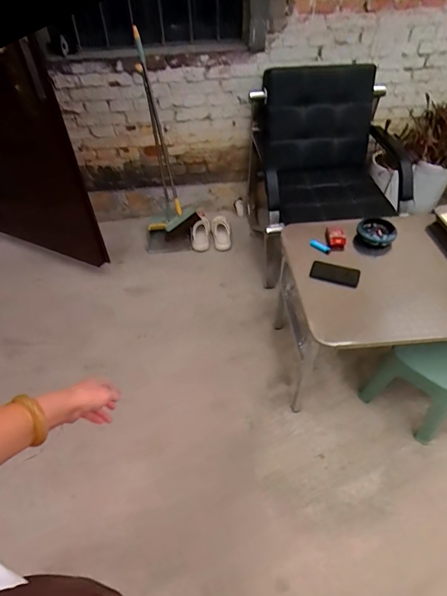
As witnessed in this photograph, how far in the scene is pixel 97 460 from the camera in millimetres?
1362

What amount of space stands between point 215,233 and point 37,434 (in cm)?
158.4

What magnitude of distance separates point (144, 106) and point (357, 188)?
1.083m

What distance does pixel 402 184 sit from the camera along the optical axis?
1.616m

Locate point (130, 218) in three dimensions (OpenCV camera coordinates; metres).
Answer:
(-0.564, -0.480, 2.258)

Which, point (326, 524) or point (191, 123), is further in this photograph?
point (191, 123)

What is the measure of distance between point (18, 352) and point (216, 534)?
4.169 feet

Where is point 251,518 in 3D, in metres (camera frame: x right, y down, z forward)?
(0.092, 0.725, 1.223)

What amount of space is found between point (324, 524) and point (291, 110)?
1.625 meters

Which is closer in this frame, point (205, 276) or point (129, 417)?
point (129, 417)

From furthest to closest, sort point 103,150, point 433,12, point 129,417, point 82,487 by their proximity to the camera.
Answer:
point 103,150
point 433,12
point 129,417
point 82,487

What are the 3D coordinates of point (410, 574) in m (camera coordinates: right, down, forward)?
(0.555, 0.821, 1.105)

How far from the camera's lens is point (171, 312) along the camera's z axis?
1.837 m

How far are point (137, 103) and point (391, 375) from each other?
5.223 feet

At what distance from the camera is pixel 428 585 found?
42.95 inches

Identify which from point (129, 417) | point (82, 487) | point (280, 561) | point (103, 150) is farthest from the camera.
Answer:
point (103, 150)

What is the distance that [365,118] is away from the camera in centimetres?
174.1

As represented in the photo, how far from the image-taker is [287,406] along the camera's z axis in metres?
1.445

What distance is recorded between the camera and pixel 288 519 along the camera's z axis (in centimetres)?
121.1

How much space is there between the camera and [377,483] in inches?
50.16

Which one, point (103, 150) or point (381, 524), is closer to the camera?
point (381, 524)

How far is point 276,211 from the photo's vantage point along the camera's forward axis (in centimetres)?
161.9

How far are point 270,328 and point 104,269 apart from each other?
99.9 cm
